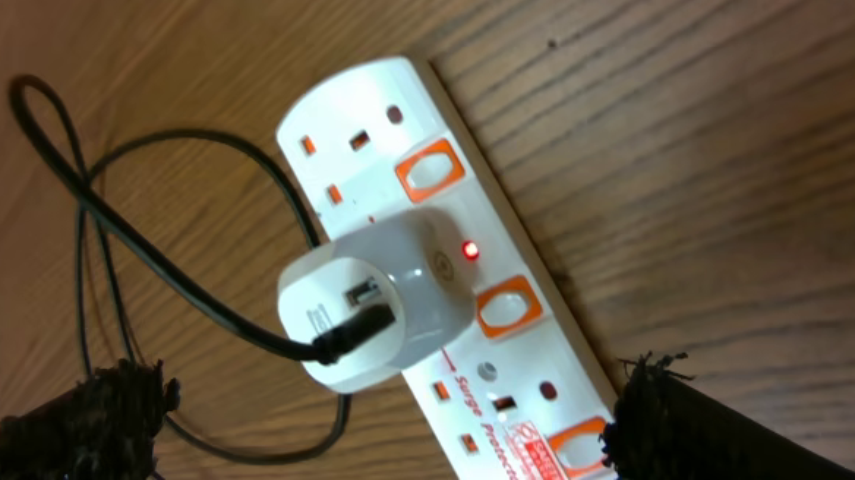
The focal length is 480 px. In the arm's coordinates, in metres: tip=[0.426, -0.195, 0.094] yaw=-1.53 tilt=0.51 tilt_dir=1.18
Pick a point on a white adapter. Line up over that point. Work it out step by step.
White adapter: at (388, 265)
Spot straight below the gripper: (501, 272)
Gap right in the picture ≈ -0.025 m
Gap up in the picture ≈ 0.009 m
Picture right, in the arm's axes = (cos(yaw), sin(yaw)) = (cos(-1.53), sin(-1.53)) = (0.041, -0.999)
Picture up, in the arm's axes = (-sin(yaw), cos(yaw)) = (0.999, 0.041)
Move = gap right × picture right + gap up × picture up = -0.025 × (0.041, -0.999) + 0.009 × (0.999, 0.041) = (0.008, 0.025) m
Goal = tip + move = (0.426, -0.195) + (0.008, 0.025) = (0.434, -0.170) m
Distance to move = √(0.008² + 0.025²) = 0.026 m
Lined up before moving (within 0.02 m)? 0.026 ≥ 0.02, so no
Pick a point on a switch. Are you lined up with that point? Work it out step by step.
Switch: at (431, 171)
Spot straight below the gripper: (501, 272)
Gap right in the picture ≈ -0.027 m
Gap up in the picture ≈ 0.032 m
Picture right, in the arm's axes = (cos(yaw), sin(yaw)) = (cos(-1.53), sin(-1.53)) = (0.041, -0.999)
Picture up, in the arm's axes = (-sin(yaw), cos(yaw)) = (0.999, 0.041)
Move = gap right × picture right + gap up × picture up = -0.027 × (0.041, -0.999) + 0.032 × (0.999, 0.041) = (0.031, 0.028) m
Goal = tip + move = (0.426, -0.195) + (0.031, 0.028) = (0.457, -0.167) m
Distance to move = √(0.031² + 0.028²) = 0.042 m
Lined up (within 0.02 m)? 0.042 ≥ 0.02, so no
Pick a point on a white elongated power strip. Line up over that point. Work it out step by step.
White elongated power strip: at (511, 390)
Spot straight below the gripper: (501, 272)
Gap right in the picture ≈ 0.007 m
Gap up in the picture ≈ -0.041 m
Picture right, in the arm's axes = (cos(yaw), sin(yaw)) = (cos(-1.53), sin(-1.53)) = (0.041, -0.999)
Picture up, in the arm's axes = (-sin(yaw), cos(yaw)) = (0.999, 0.041)
Move = gap right × picture right + gap up × picture up = 0.007 × (0.041, -0.999) + (-0.041) × (0.999, 0.041) = (-0.041, -0.009) m
Goal = tip + move = (0.426, -0.195) + (-0.041, -0.009) = (0.385, -0.204) m
Distance to move = √((-0.041)² + (-0.009)²) = 0.042 m
Lined up before moving (within 0.02 m)? 0.042 ≥ 0.02, so no
